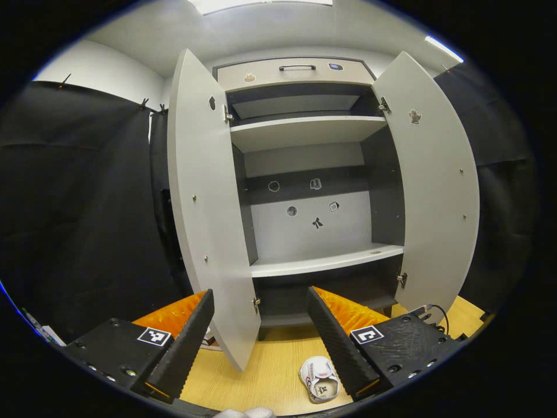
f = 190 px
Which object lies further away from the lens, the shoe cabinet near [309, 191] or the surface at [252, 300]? shoe cabinet near [309, 191]
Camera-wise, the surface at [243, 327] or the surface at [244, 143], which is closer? surface at [243, 327]
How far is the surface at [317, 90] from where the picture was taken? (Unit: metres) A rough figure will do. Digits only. 0.48
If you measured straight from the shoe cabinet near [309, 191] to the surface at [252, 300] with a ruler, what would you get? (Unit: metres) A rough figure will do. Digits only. 0.49
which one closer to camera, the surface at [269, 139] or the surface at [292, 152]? surface at [269, 139]
